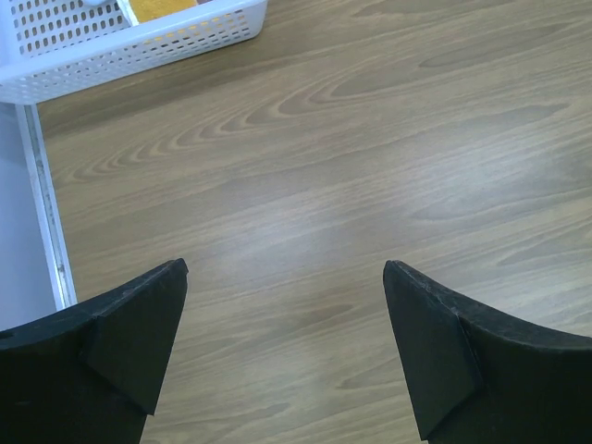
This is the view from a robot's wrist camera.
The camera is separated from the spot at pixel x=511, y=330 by 7.6 centimeters.
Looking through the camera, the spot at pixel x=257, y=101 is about 37.6 centimeters away.
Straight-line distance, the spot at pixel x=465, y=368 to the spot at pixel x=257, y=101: 34.8 centimeters.
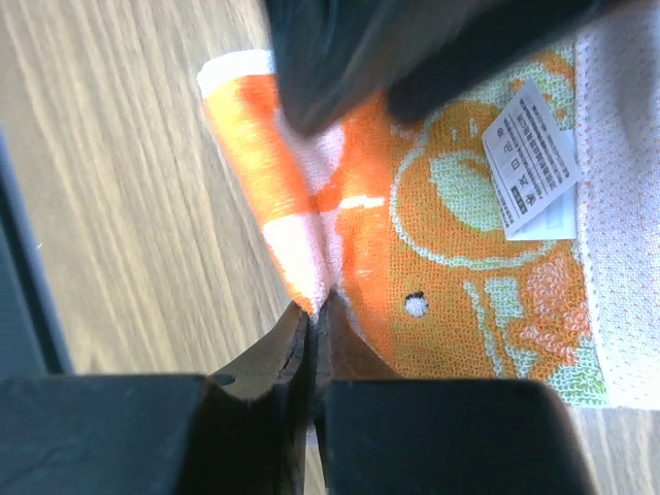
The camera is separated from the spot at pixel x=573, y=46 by 10.8 centimeters.
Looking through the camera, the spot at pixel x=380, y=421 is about 3.2 centimeters away.
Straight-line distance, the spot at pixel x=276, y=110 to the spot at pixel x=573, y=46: 8.4 centimeters.
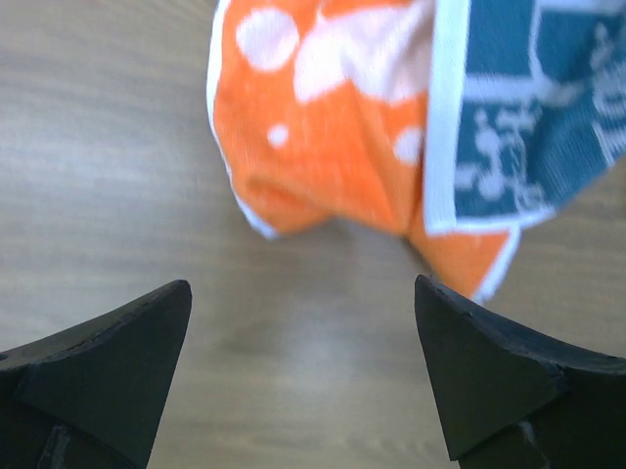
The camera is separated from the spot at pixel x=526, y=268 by 23.2 centimeters.
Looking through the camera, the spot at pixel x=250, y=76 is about 17.2 centimeters away.
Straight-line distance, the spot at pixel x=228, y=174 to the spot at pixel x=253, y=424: 14.7 centimeters.
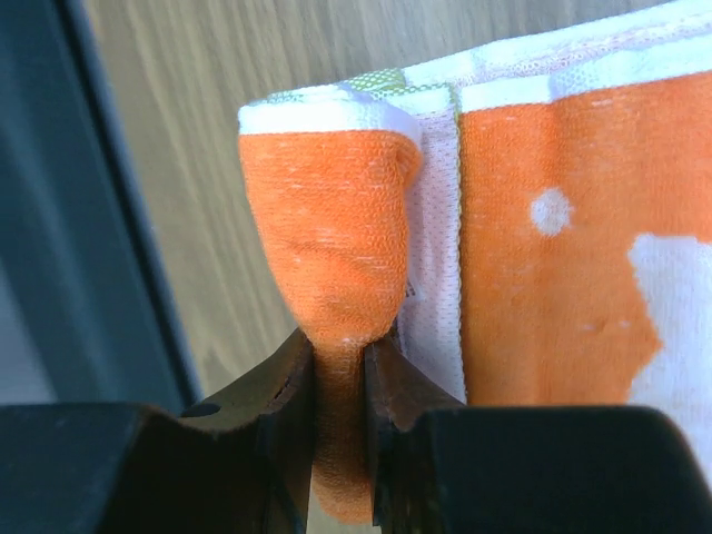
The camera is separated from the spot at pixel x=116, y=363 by 24.4 centimeters.
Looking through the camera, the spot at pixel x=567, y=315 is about 11.6 centimeters away.
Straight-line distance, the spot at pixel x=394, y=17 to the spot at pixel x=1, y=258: 27.5 centimeters.
